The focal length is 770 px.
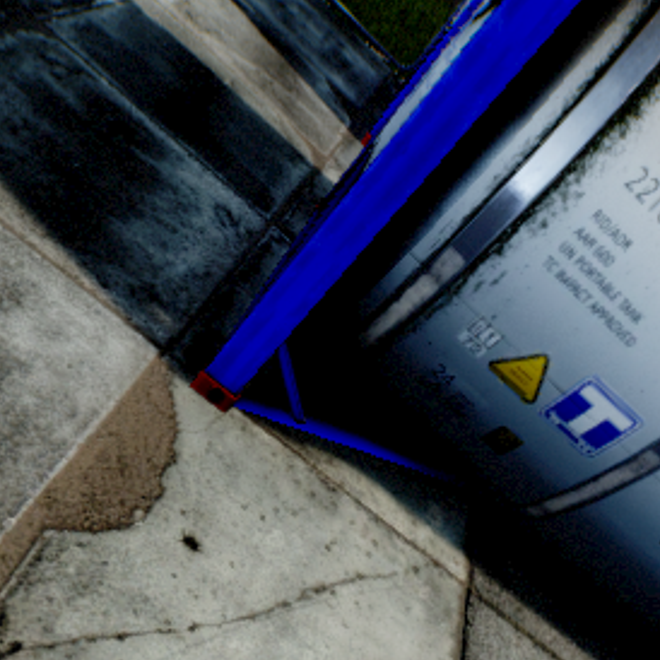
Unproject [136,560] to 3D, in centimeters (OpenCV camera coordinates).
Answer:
(-76, 90, 286)

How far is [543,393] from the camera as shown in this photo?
11.7ft

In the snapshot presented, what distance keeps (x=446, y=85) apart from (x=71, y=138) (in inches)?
100

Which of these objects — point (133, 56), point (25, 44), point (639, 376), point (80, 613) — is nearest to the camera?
point (80, 613)

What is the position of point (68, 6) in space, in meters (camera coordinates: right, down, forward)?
(-1.84, -2.16, 6.01)

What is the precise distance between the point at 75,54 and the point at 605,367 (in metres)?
4.05

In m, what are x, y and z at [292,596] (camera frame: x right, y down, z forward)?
(-0.17, 1.19, 3.26)

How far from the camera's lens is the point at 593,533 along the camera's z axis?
3959 mm

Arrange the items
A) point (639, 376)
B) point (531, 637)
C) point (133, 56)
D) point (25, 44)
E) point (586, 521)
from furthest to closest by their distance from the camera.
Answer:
point (133, 56) > point (25, 44) > point (531, 637) > point (586, 521) > point (639, 376)

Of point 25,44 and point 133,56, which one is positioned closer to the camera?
point 25,44

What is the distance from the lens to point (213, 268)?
480cm

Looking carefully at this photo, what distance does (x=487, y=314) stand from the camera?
11.3 ft

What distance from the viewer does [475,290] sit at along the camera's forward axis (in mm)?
3417

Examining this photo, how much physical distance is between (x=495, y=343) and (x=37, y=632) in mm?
2236

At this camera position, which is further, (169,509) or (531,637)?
(531,637)

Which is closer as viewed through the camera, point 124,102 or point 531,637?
point 531,637

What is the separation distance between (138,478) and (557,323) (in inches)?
74.8

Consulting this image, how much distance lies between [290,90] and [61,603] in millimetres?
6389

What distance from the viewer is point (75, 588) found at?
260cm

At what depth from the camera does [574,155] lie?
10.4 feet

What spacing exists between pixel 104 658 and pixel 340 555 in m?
1.47

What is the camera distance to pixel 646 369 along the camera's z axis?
11.1 ft

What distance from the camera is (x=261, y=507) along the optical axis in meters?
3.55
